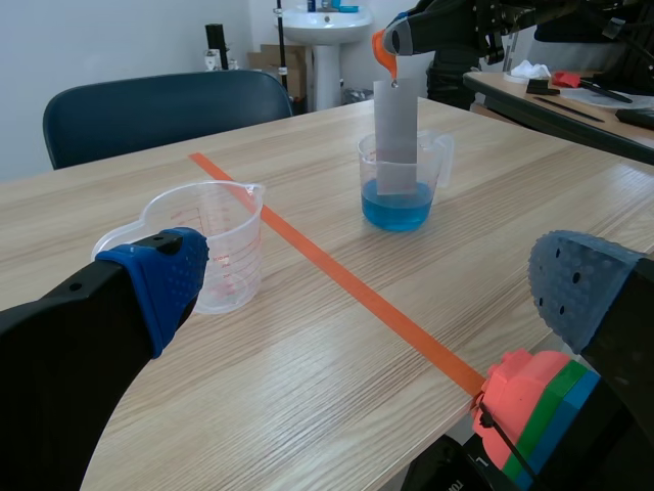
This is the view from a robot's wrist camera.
The spot at (x=417, y=33) is at a depth of 12.9in.
Along the camera's viewing axis, the plate at (x=396, y=128) is 15.9in out.
The range from the camera to the spot at (x=436, y=65) is 96.0in.
The spot at (x=292, y=321) is at a depth of 13.1in.
The picture puts the spot at (x=349, y=129) at a depth of 28.5in.
